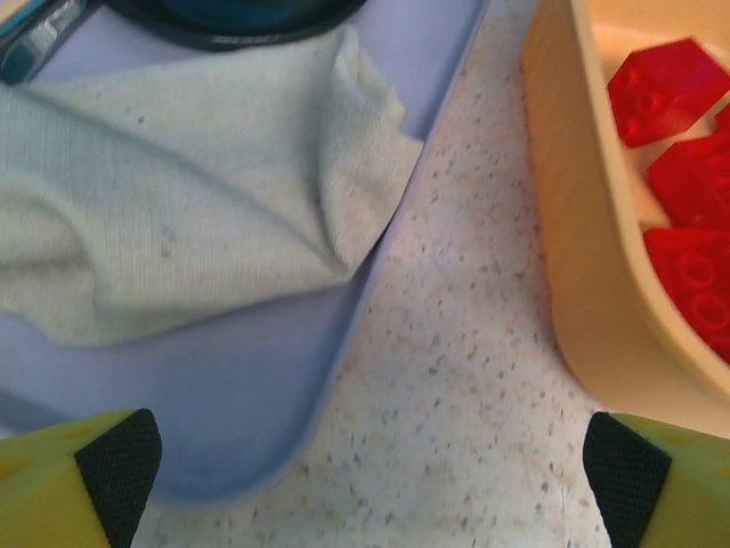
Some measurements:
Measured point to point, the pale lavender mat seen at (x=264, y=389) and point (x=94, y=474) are 7.5 cm apart.
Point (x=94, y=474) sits 7.4 cm from the camera.
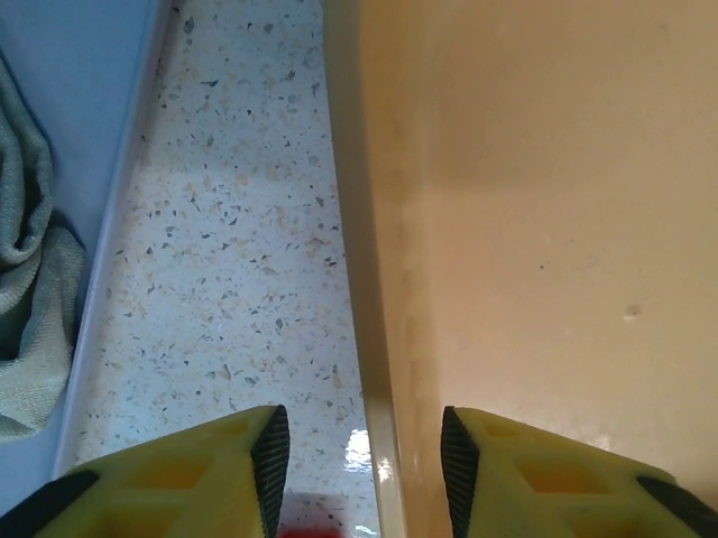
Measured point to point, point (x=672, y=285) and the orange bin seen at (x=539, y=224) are 4.8 cm apart.
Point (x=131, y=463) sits 6.5 cm from the camera.
